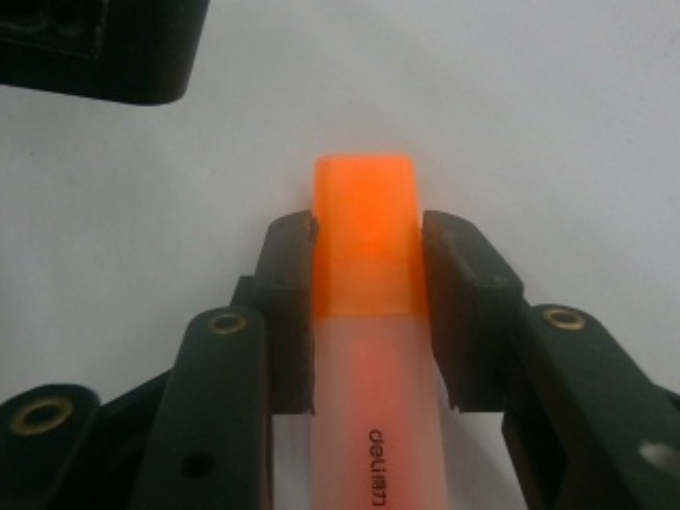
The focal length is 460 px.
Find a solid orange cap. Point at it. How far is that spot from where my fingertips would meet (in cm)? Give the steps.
Where the fingertips would meet: pixel (371, 281), depth ≈ 11.2 cm
Solid orange cap: pixel (368, 253), depth ≈ 8.7 cm
Forward = object depth - fingertip depth = 8.7 - 11.2 = -2.5 cm
Right of the fingertips ≈ -0.3 cm
Down from the fingertips ≈ -0.7 cm
Total distance = sqrt(forward^2 + right^2 + down^2) = sqrt((-2.5)^2 + (-0.3)^2 + (-0.7)^2) = 2.6 cm
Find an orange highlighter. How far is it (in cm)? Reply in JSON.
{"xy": [377, 464], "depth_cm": 7.2}
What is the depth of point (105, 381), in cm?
10.3
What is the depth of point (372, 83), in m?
0.140
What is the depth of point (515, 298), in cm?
7.1
